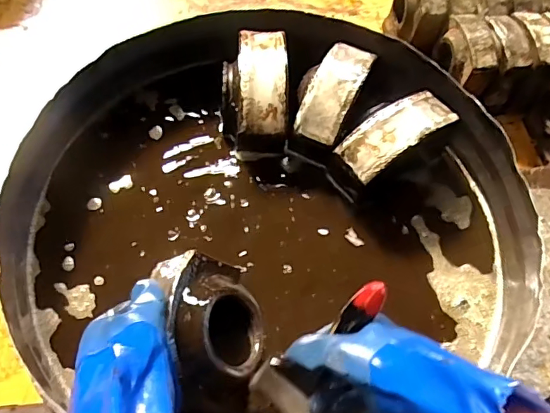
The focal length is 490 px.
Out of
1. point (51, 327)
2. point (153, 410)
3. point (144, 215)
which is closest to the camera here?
point (153, 410)

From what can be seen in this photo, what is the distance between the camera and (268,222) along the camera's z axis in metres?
0.60

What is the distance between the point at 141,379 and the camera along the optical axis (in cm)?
34.9

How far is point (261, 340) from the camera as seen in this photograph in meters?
0.53

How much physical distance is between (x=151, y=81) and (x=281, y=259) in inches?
12.69

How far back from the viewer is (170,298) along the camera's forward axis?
1.558 feet

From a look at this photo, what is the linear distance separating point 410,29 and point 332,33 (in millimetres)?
527

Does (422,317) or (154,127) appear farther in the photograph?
(154,127)

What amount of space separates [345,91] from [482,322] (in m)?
0.32

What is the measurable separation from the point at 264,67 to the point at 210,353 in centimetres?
35.1

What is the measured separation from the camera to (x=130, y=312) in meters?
0.42

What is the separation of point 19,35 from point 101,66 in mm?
743

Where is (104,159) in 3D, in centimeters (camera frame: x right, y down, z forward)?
(-21.7, -5.9, 61.9)

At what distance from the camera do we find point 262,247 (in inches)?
22.79

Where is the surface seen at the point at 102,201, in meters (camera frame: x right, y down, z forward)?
(-0.211, -0.007, 0.594)

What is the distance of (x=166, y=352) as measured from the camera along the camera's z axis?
392 mm

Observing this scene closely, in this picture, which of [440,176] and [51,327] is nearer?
[51,327]

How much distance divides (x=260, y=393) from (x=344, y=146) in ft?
0.97

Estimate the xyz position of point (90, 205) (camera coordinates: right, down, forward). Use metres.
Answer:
(-0.223, -0.001, 0.588)

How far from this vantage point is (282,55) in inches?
24.69

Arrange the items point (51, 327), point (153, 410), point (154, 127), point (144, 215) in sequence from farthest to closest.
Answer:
point (154, 127) → point (144, 215) → point (51, 327) → point (153, 410)

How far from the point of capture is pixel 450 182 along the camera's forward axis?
2.145 feet

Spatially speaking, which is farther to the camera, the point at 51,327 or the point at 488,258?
the point at 488,258
